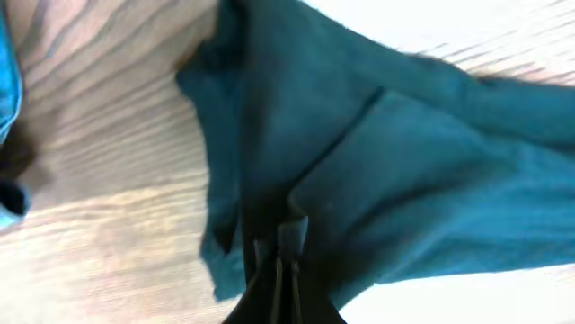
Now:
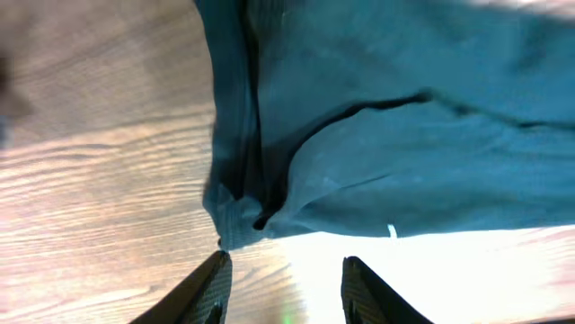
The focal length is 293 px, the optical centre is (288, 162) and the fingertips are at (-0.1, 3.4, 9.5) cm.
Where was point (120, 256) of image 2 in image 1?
[124, 305]
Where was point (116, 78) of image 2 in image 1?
[125, 150]
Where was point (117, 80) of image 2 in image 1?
[126, 152]
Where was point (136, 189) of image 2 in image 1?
[139, 243]
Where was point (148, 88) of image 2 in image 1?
[153, 157]
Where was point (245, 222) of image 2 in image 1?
[237, 274]
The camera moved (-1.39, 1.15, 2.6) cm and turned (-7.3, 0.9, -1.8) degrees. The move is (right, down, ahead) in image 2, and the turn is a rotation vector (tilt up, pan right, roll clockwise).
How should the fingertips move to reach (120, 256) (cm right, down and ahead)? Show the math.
Match in image 1: (124, 305)
Lens distortion: small
Corrected for the turn = (124, 305) rotated by (7.3, -0.9, 1.8) degrees = (123, 257)
Shift in x = 123 - 120 = 3 px, too small to triangulate
Depth by eye ≈ 25.0 cm
Right of the camera ≈ -14.5 cm
Down from the camera ≈ 8.0 cm
From the fingertips = (right, down, depth) - fingertips = (-14.5, 8.0, 25.0) - (-0.1, 3.4, 9.5) = (-14.4, 4.6, 15.5) cm
Between the fingers? no
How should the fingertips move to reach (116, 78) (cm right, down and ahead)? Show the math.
Match in image 1: (125, 150)
Lens distortion: small
Corrected for the turn = (125, 150) rotated by (7.3, -0.9, 1.8) degrees = (118, 107)
Shift in y = 107 - 78 = 29 px
Pixels from centre = 107 - 162 = -55 px
Depth = (focal length × move down - pixels from centre × move ahead) / shift = (293 × 1.15 - (-55) × 2.6) / 29 = (336.95 - (-143)) / 29 = 479.95 / 29 = 16.6 cm
Right of the camera ≈ -9.9 cm
Down from the camera ≈ -4.8 cm
From the fingertips = (right, down, depth) - fingertips = (-9.9, -4.8, 16.6) - (-0.1, 3.4, 9.5) = (-9.8, -8.2, 7.1) cm
Between the fingers? no
